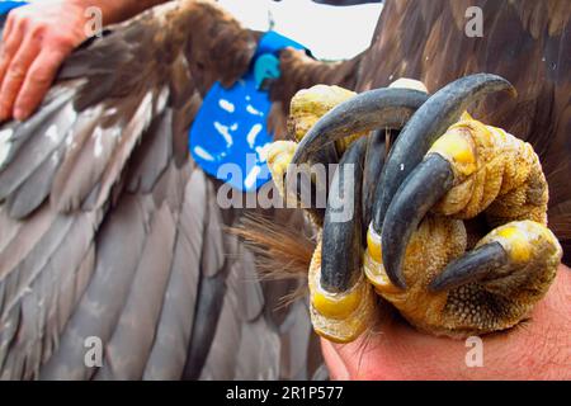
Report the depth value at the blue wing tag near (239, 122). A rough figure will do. The camera is 0.64 meters from the blue wing tag near (239, 122).
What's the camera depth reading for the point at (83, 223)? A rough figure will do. Close to 0.62 meters.
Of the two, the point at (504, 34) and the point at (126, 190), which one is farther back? the point at (126, 190)
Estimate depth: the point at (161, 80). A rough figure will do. About 0.65 meters.
